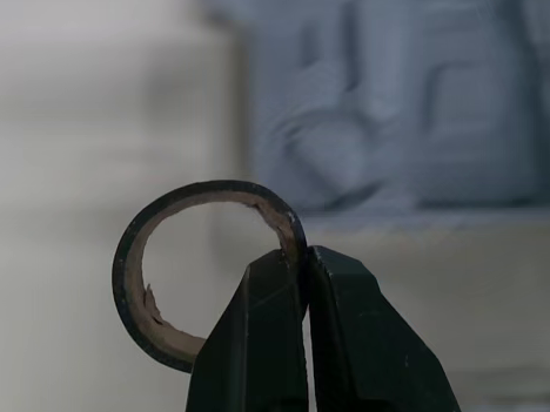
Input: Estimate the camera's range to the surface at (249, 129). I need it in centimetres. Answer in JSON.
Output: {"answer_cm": 19.0}
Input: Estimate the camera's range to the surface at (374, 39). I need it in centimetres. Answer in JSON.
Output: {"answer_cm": 19.5}
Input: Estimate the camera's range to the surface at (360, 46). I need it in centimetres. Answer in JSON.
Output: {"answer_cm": 19.4}
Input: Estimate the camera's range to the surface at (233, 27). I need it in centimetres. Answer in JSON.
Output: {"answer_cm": 20.1}
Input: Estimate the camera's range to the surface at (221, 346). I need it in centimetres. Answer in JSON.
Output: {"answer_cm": 6.6}
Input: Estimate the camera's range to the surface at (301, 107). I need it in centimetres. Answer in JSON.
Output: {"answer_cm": 18.5}
